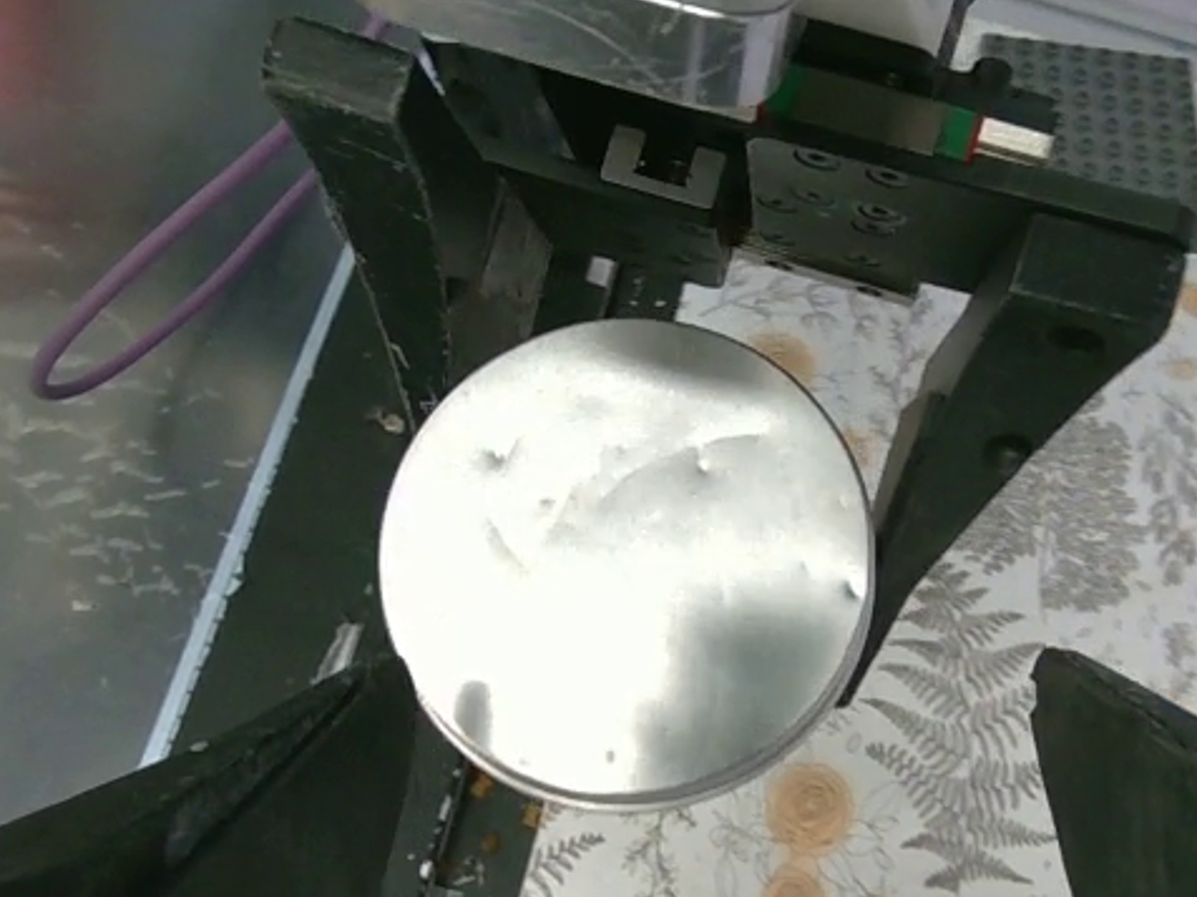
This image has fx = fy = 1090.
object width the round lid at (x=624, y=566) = 8 centimeters
